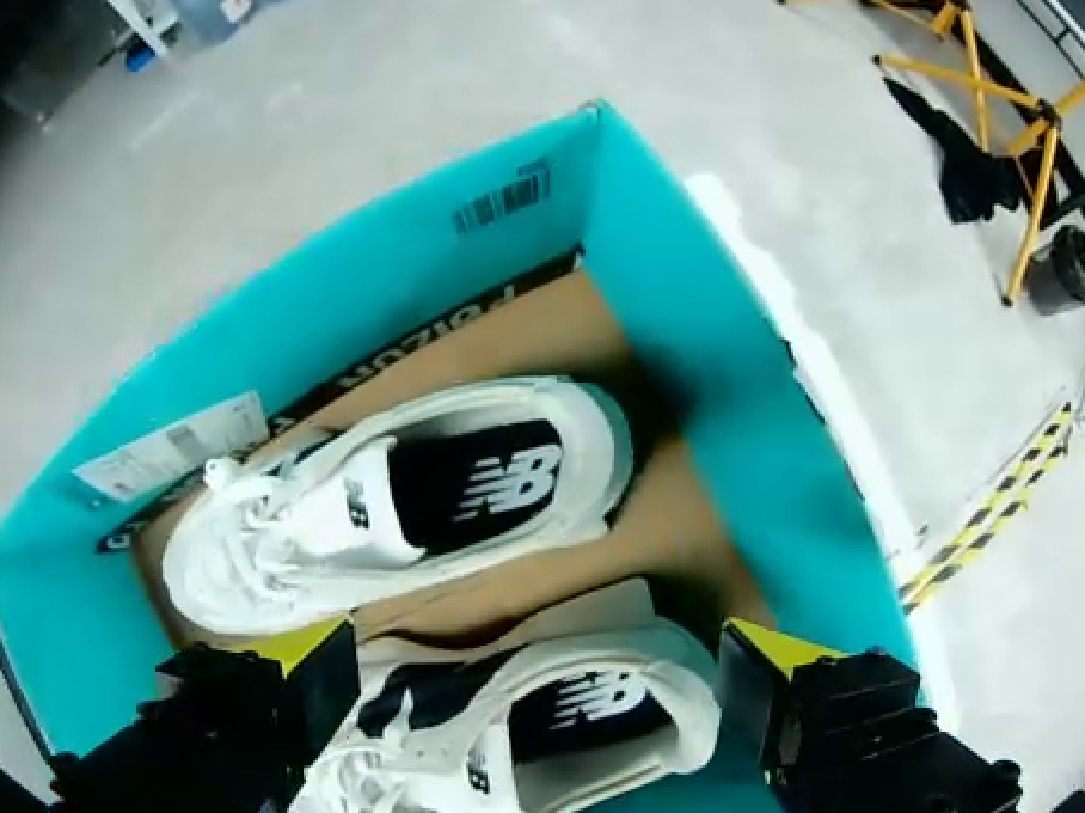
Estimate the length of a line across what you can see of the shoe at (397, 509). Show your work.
True span ~ 7.1 cm
Endpoints: (370, 418), (420, 587)
Apparent span = sqrt((420 - 370)**2 + (587 - 418)**2) = 176 px
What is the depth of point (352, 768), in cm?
20.0
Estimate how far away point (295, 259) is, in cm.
14.9
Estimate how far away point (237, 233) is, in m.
1.135
